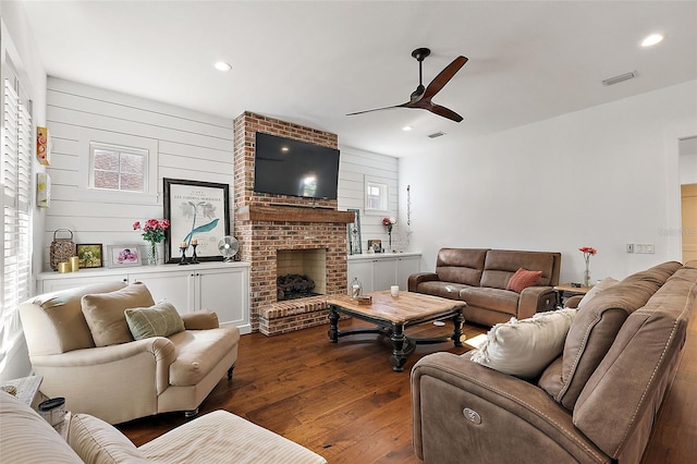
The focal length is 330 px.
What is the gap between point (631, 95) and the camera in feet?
12.1

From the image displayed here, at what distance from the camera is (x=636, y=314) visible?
3.72 feet

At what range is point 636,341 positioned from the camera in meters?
1.09

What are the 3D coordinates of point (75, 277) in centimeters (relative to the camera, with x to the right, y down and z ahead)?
(-244, 40, 297)

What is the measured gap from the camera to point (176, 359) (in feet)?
6.77

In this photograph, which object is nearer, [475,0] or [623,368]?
[623,368]

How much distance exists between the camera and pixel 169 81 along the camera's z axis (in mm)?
3305

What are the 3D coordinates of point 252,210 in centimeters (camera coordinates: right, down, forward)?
(-115, -25, 395)

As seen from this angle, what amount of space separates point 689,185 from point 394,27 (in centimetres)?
614

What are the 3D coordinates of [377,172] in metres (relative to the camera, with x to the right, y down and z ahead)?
(0.54, -1.10, 6.16)

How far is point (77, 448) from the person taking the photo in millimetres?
854

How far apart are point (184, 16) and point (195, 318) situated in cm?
228

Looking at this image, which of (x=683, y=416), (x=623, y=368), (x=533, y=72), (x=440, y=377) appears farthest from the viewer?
(x=533, y=72)

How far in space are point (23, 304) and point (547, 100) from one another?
501 cm

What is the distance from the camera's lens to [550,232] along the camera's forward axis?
4465 mm

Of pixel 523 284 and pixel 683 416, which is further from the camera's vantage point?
pixel 523 284

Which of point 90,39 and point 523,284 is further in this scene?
point 523,284

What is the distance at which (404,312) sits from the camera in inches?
123

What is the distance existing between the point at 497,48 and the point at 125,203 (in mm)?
3941

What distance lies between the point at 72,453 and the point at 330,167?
14.6 feet

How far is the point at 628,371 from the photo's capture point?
108 centimetres

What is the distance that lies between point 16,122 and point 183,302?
6.71 feet

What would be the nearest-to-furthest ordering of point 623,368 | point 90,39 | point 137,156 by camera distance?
point 623,368, point 90,39, point 137,156
